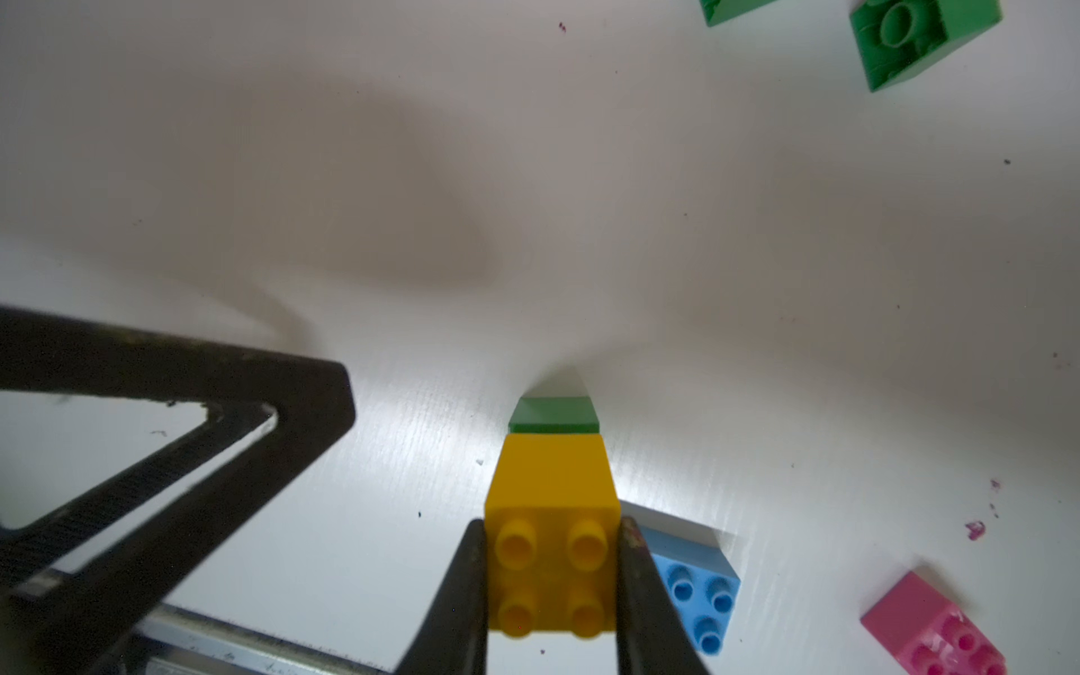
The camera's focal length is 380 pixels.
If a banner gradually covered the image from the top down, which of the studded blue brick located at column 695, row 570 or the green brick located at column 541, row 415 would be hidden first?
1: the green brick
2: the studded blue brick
1
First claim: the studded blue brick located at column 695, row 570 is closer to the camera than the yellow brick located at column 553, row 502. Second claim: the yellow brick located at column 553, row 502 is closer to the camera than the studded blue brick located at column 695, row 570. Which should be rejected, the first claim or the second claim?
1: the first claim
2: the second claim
1
